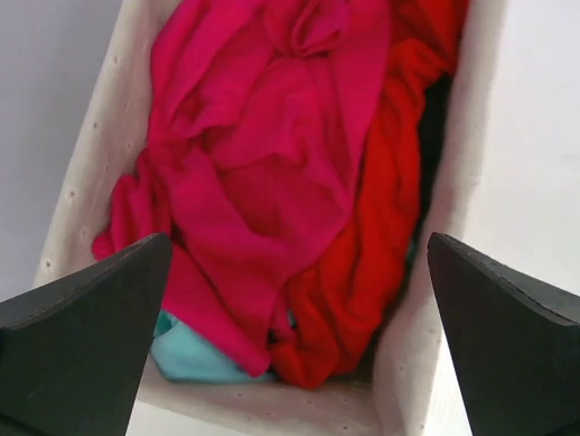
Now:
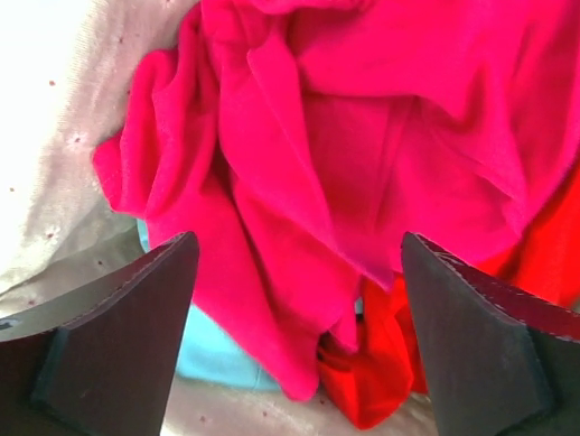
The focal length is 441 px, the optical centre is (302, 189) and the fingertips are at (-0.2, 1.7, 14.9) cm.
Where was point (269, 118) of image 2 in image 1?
[200, 191]
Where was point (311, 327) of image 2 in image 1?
[257, 321]
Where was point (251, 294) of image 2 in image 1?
[212, 308]
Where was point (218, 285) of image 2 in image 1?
[189, 303]
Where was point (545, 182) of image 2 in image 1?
[350, 184]
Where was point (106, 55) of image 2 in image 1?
[100, 177]
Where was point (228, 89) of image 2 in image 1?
[173, 185]
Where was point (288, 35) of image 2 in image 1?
[202, 146]
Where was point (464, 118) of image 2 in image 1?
[300, 160]
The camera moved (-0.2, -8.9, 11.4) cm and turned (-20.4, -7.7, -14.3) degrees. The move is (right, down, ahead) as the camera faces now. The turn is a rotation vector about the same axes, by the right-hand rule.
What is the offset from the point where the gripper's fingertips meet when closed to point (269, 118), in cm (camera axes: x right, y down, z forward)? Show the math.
In image 1: (200, 191)
Lens distortion: small
With the camera's turn undone = (200, 191) rotated by (20.4, 7.7, 14.3) degrees = (279, 11)
Disparity in y = 11 - 118 = -107 px
Pixels from centre = 11 - 189 = -178 px
Depth = (focal length * move down - pixels from centre * move ahead) / disparity = (441 * (-8.9) - (-178) * 11.4) / (-107) = (-3924.9 - (-2029.2)) / (-107) = -1895.7 / (-107) = 17.7 cm
Right of the camera = (x - centre x) * depth / focal length = (269 - 302) * 17.7 / 441 = -1.3 cm
Down from the camera = (y - centre y) * depth / focal length = (118 - 189) * 17.7 / 441 = -2.8 cm
Offset = (right, down, depth) - fingertips = (-1.3, -2.8, 17.7) - (-0.2, 1.7, 14.9) = (-1.1, -4.5, 2.8) cm
Is that point where the fingertips would close? no
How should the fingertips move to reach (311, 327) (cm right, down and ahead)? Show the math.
In image 1: (257, 321)
Lens distortion: small
With the camera's turn undone = (257, 321) rotated by (20.4, 7.7, 14.3) degrees = (306, 154)
Disparity in y = 154 - 327 = -173 px
Pixels from centre = 154 - 189 = -35 px
Depth = (focal length * move down - pixels from centre * move ahead) / disparity = (441 * (-8.9) - (-35) * 11.4) / (-173) = (-3924.9 - (-399)) / (-173) = -3525.9 / (-173) = 20.4 cm
Right of the camera = (x - centre x) * depth / focal length = (311 - 302) * 20.4 / 441 = 0.4 cm
Down from the camera = (y - centre y) * depth / focal length = (327 - 189) * 20.4 / 441 = 6.4 cm
Offset = (right, down, depth) - fingertips = (0.4, 6.4, 20.4) - (-0.2, 1.7, 14.9) = (0.6, 4.7, 5.5) cm
Is that point where the fingertips would close? no
